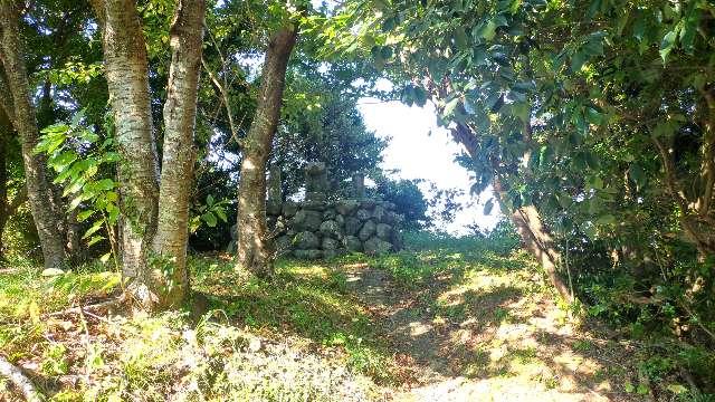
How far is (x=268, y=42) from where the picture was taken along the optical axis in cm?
949

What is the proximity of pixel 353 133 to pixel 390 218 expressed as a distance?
18.5 feet

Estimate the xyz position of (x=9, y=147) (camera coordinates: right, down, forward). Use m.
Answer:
(-10.56, -1.61, 14.31)

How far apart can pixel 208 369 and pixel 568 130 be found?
3.67m

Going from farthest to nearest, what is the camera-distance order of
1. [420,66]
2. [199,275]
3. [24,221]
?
[24,221]
[199,275]
[420,66]

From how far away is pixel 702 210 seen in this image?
206 inches

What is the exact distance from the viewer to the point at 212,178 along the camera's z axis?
52.7 ft

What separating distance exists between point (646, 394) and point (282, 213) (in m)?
12.4

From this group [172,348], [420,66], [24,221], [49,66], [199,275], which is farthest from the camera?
[24,221]

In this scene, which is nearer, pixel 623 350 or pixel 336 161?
pixel 623 350

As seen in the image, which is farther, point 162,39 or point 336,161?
point 336,161

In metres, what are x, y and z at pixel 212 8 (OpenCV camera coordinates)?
(-3.11, -4.14, 10.14)

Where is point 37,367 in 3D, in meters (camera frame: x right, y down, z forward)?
(-2.53, 1.32, 3.73)

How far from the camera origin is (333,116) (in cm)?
2008

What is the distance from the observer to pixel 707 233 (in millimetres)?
5375

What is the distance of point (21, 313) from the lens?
4.27 m

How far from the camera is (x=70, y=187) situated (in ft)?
12.8

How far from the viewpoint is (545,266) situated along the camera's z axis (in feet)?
26.2

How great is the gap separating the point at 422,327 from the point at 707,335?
13.4ft

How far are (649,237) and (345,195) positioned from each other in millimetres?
12850

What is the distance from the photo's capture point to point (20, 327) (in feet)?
13.2

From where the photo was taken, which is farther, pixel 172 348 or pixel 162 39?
pixel 162 39

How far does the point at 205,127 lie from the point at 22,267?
467cm
